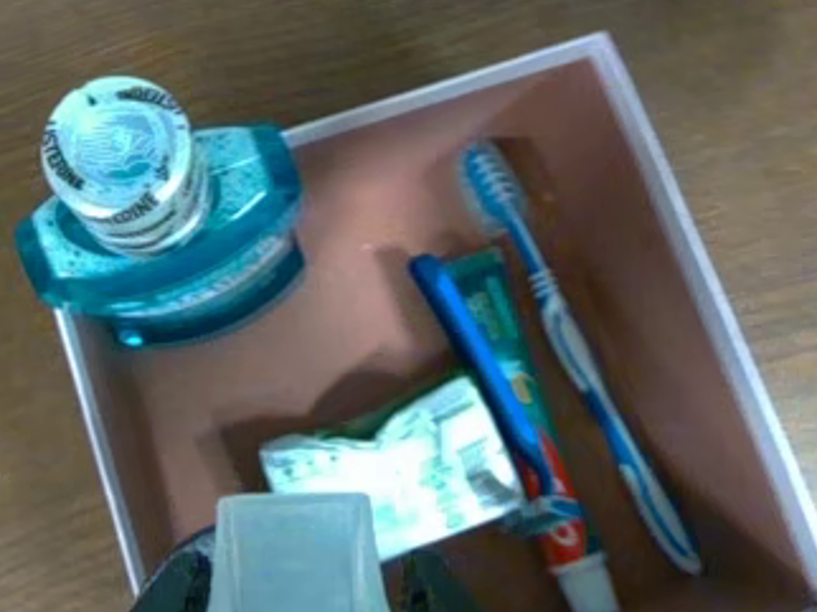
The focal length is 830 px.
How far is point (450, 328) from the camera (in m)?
0.325
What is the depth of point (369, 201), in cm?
34.8
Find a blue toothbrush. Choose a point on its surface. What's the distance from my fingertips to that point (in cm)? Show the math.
Where the fingertips would meet: at (308, 595), depth ~ 9.5 cm
Blue toothbrush: at (493, 186), depth ~ 32.8 cm
Ahead = object depth - fingertip depth = 32.8 - 9.5 = 23.3 cm
Right of the fingertips ~ 7.1 cm
Down from the fingertips ~ -8.0 cm
Total distance = sqrt(ahead**2 + right**2 + down**2) = sqrt(23.3**2 + 7.1**2 + (-8.0)**2) = 25.6 cm
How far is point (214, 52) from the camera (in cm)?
36.2
